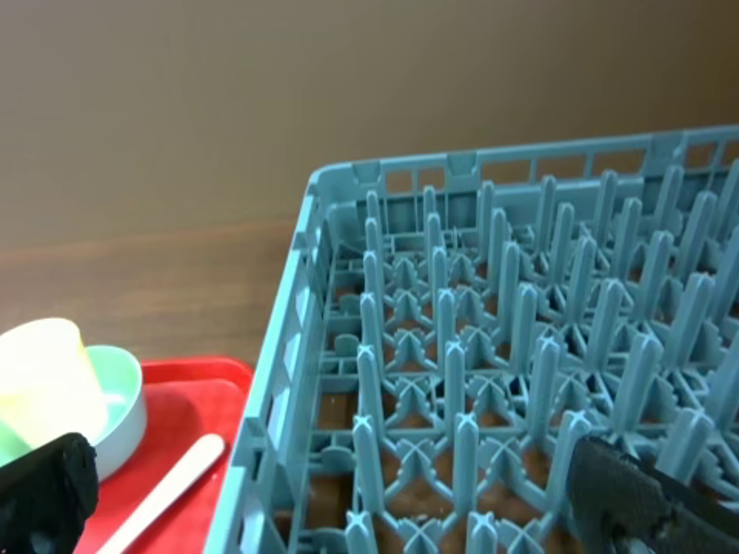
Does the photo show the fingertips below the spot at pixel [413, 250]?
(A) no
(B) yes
(B) yes

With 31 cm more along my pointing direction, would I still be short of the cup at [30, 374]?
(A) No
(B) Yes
(A) No

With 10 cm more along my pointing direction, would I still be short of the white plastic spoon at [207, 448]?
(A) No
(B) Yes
(B) Yes

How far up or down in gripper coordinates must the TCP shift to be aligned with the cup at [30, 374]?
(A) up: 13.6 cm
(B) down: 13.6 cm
(B) down: 13.6 cm

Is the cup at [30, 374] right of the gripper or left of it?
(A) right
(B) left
(B) left

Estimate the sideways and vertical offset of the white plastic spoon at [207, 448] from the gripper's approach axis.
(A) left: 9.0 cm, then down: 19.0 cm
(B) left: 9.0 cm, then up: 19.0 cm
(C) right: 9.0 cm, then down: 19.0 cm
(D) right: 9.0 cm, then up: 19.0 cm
(A) left: 9.0 cm, then down: 19.0 cm

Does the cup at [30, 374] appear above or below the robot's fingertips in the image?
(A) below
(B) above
(B) above

